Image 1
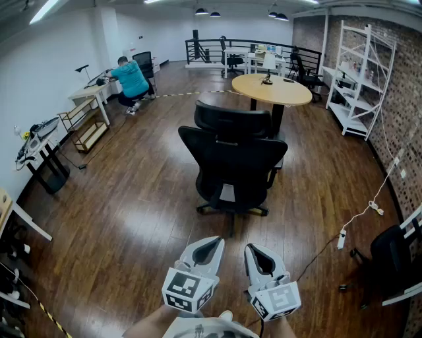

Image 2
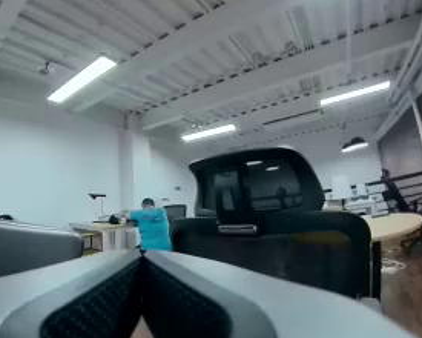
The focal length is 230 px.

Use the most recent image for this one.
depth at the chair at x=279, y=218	0.53 m
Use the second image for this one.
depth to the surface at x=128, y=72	2.80 m
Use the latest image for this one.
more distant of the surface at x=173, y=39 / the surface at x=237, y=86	the surface at x=237, y=86
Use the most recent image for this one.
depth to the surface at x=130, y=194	4.45 m
